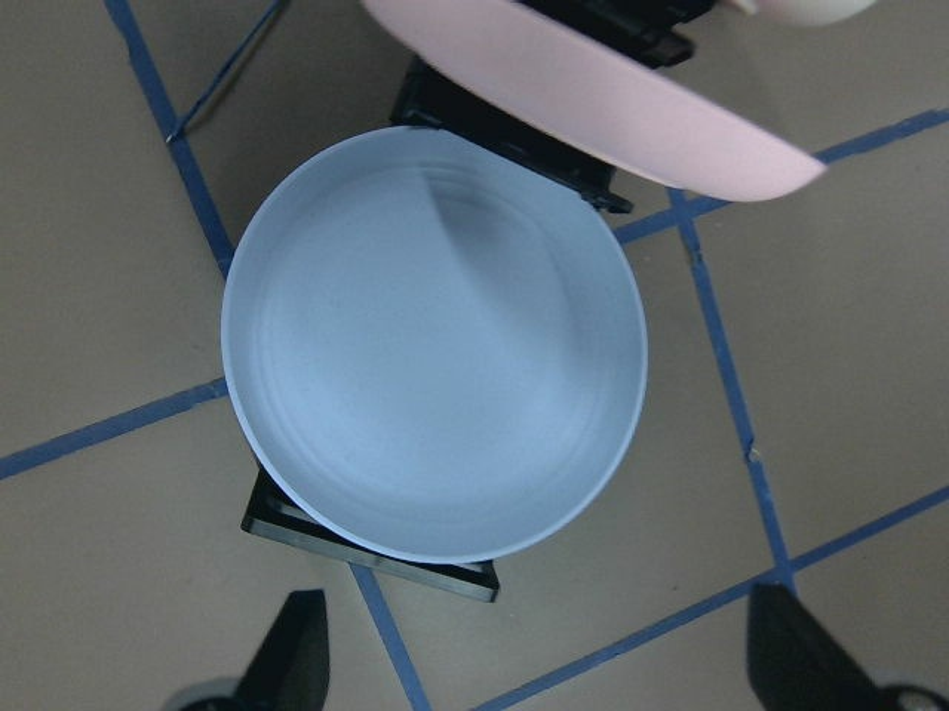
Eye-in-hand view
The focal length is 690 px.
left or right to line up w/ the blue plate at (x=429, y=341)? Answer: Pretty sure it's left.
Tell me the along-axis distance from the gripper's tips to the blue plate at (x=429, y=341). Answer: About 0.191 m.
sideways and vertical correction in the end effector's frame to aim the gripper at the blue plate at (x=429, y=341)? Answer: Shift 0.037 m left and 0.046 m up.
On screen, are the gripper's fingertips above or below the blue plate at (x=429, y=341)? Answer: In the picture, the gripper's fingertips are below the blue plate at (x=429, y=341).
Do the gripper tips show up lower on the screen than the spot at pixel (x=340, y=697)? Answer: No.
